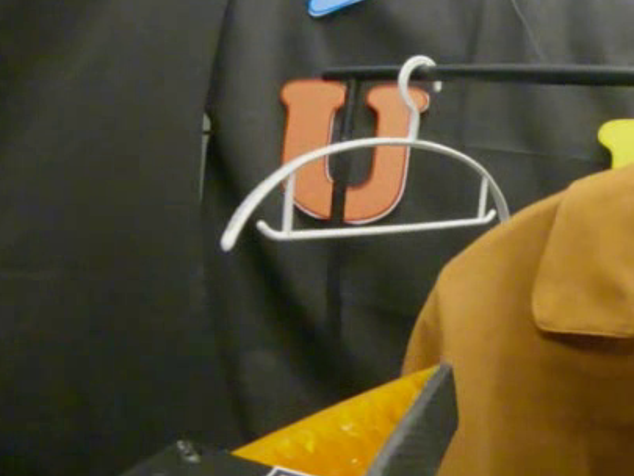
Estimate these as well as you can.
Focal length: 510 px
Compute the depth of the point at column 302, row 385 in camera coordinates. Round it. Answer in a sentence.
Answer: The point at column 302, row 385 has a depth from the camera of 109 centimetres.
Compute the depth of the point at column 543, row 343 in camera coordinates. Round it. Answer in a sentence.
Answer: The point at column 543, row 343 has a depth from the camera of 25 centimetres.
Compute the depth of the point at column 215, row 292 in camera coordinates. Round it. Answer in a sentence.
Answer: The point at column 215, row 292 has a depth from the camera of 111 centimetres.
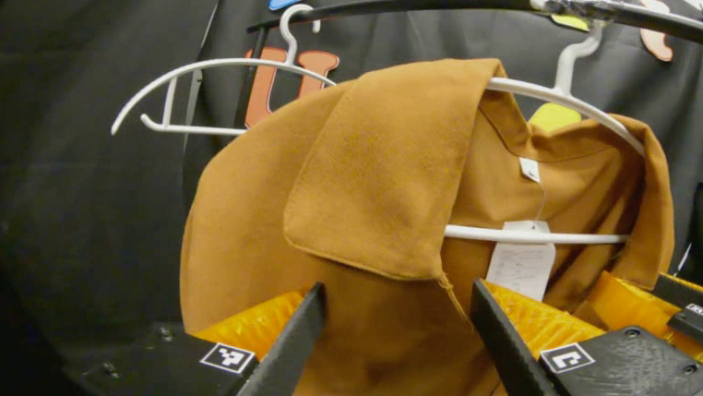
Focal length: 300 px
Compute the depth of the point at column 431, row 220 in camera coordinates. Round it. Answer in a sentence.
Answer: The point at column 431, row 220 has a depth from the camera of 11 centimetres.
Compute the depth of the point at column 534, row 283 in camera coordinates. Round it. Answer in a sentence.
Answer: The point at column 534, row 283 has a depth from the camera of 15 centimetres.
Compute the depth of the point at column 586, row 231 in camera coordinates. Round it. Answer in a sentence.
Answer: The point at column 586, row 231 has a depth from the camera of 15 centimetres.
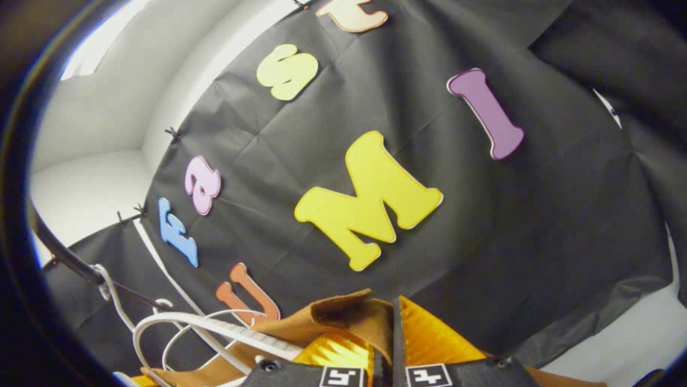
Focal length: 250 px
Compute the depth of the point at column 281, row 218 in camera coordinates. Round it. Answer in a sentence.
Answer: The point at column 281, row 218 has a depth from the camera of 74 centimetres.
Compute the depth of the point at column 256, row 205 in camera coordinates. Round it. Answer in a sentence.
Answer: The point at column 256, row 205 has a depth from the camera of 77 centimetres.
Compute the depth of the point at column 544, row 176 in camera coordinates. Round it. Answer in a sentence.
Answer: The point at column 544, row 176 has a depth from the camera of 51 centimetres.
